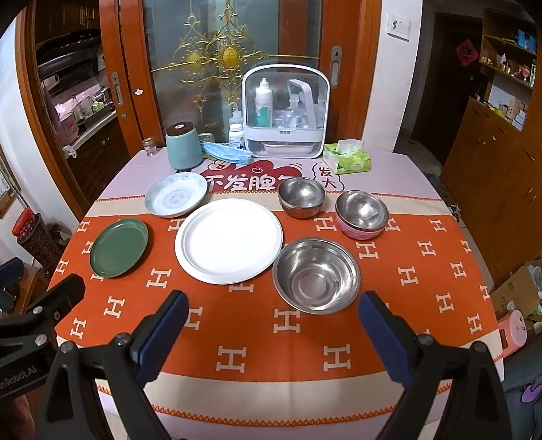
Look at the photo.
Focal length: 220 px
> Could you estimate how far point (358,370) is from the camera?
278 mm
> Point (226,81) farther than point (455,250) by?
224 mm
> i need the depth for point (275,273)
359 mm
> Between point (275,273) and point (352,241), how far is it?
207 mm
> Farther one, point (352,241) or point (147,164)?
point (147,164)
